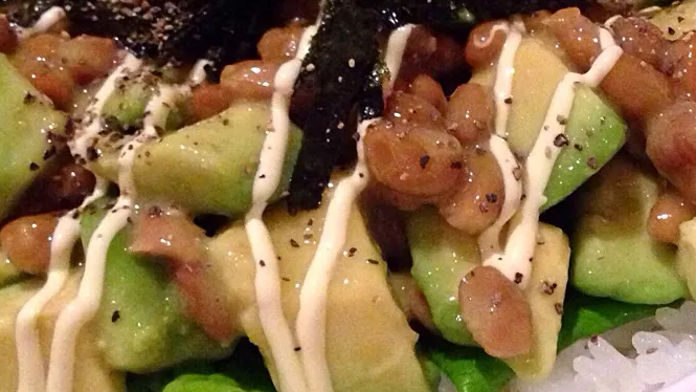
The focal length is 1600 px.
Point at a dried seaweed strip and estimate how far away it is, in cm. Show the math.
Location: (332, 95)
Edges: (302, 209), (355, 5)
Apparent size = √((355 - 302)² + (209 - 5)²) = 211 px
True size ≈ 2.7 cm
Depth = focal length × true size / apparent size = 1600 × 2.7 / 211 = 20.5 cm
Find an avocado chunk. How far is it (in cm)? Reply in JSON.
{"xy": [349, 319], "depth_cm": 19.5}
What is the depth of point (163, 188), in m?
0.200
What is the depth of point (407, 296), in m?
0.206
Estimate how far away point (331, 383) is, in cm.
19.6
